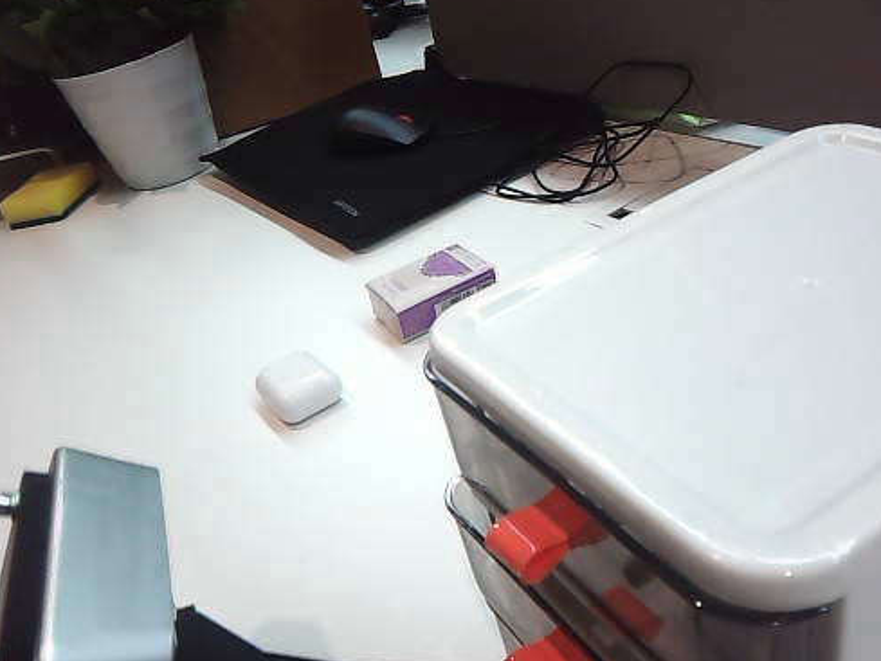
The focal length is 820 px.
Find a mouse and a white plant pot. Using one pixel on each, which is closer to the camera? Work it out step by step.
Mouse: pixel (364, 130), depth ≈ 79.1 cm
White plant pot: pixel (145, 108), depth ≈ 89.7 cm
Depths: 79.1 < 89.7
Closer to the camera: mouse
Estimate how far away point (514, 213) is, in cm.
67.1
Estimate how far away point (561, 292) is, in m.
0.234
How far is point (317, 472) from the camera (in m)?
0.460
